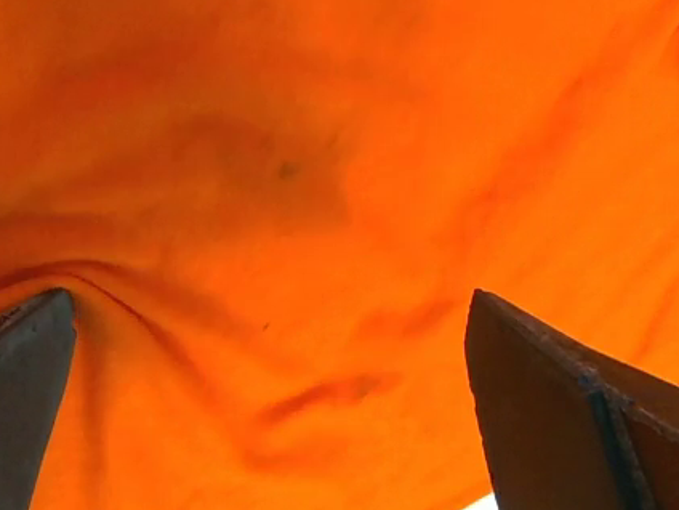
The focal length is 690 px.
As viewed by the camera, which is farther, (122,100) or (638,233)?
(638,233)

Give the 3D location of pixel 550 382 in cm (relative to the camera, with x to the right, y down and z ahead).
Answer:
(3.1, 1.9, 10.9)

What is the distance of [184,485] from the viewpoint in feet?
0.637

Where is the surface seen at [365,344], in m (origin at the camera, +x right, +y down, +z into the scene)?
(0.007, 0.026, 0.207)

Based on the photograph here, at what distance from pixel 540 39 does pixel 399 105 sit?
0.149 ft

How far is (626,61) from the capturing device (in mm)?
206

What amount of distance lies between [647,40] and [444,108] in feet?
0.242

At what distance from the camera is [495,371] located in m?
0.133

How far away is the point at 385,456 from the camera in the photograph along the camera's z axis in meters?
0.241

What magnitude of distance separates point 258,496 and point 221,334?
0.221 feet

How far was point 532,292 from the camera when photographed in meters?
0.240

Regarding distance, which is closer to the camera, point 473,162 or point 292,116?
point 292,116

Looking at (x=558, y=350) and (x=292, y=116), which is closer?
(x=558, y=350)

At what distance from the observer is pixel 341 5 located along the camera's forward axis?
146 mm

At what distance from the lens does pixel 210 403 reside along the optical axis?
184mm

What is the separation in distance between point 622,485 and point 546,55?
0.130m

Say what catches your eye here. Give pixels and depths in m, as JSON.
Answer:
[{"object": "cloth", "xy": [269, 153], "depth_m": 0.155}]

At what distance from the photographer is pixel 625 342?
0.293 metres
